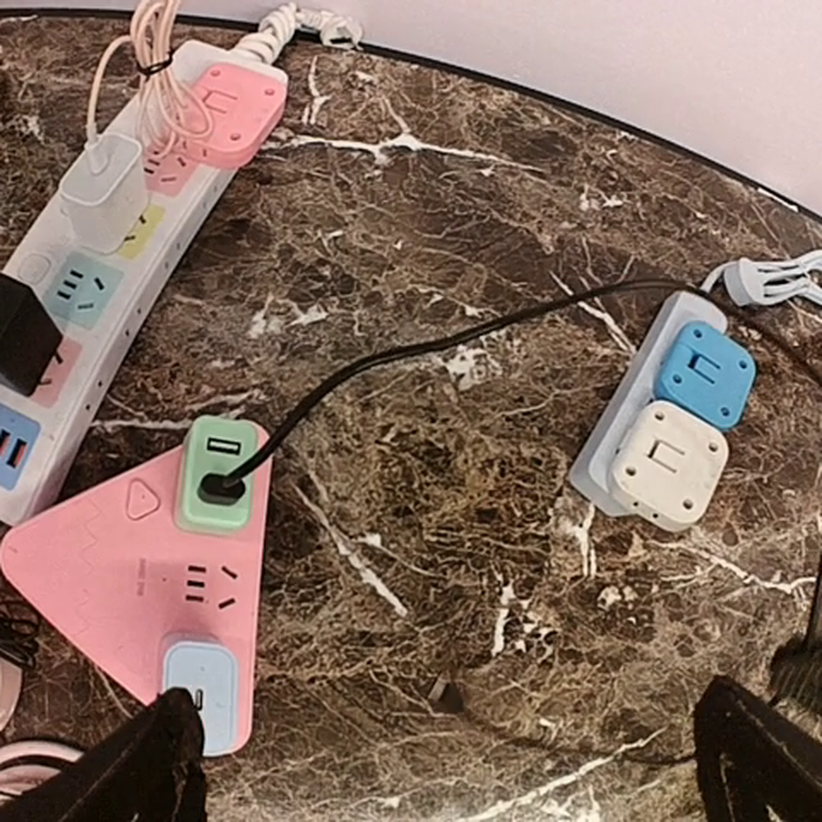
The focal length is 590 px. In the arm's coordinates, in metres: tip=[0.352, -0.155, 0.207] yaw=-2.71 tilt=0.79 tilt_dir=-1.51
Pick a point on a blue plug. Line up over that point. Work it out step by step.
Blue plug: at (709, 372)
Where the gripper would land: (311, 641)
Error right in the picture ~ 0.223 m
Error up in the picture ~ 0.146 m
Picture right, in the arm's axes = (cos(yaw), sin(yaw)) = (cos(-2.71), sin(-2.71)) = (-0.908, -0.418)
Picture up, in the arm's axes = (-sin(yaw), cos(yaw)) = (0.418, -0.908)
Move = error right * picture right + error up * picture up = 0.223 * (-0.908, -0.418) + 0.146 * (0.418, -0.908) = (-0.141, -0.226) m
New position = tip + move = (0.352, -0.155) + (-0.141, -0.226) = (0.211, -0.381) m
Length of the move = sqrt((-0.141)**2 + (-0.226)**2) = 0.266 m
Lined up to begin with (within 0.02 m)? 0.266 >= 0.02, so no
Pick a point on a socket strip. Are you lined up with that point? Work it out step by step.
Socket strip: at (16, 444)
Where the gripper would land: (311, 641)
Error right in the picture ~ -0.146 m
Error up in the picture ~ 0.079 m
Picture right, in the arm's axes = (cos(yaw), sin(yaw)) = (cos(-2.71), sin(-2.71)) = (-0.908, -0.418)
Picture up, in the arm's axes = (-sin(yaw), cos(yaw)) = (0.418, -0.908)
Move = error right * picture right + error up * picture up = -0.146 * (-0.908, -0.418) + 0.079 * (0.418, -0.908) = (0.166, -0.011) m
New position = tip + move = (0.352, -0.155) + (0.166, -0.011) = (0.518, -0.166) m
Length of the move = sqrt(0.166**2 + (-0.011)**2) = 0.166 m
Lined up (within 0.02 m)? 0.166 >= 0.02, so no
